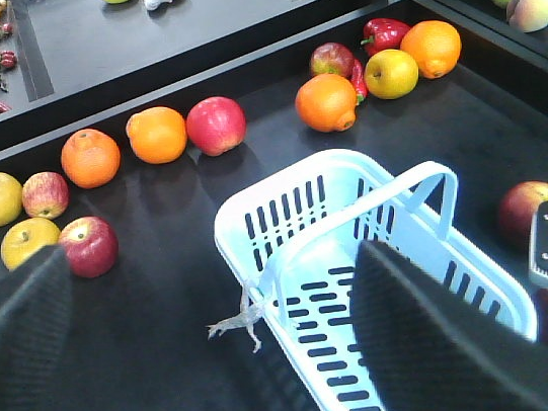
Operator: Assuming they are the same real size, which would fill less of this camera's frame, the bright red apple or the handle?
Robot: the bright red apple
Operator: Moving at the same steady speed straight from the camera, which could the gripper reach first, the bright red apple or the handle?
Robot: the handle
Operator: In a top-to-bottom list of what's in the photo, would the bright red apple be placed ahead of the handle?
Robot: yes
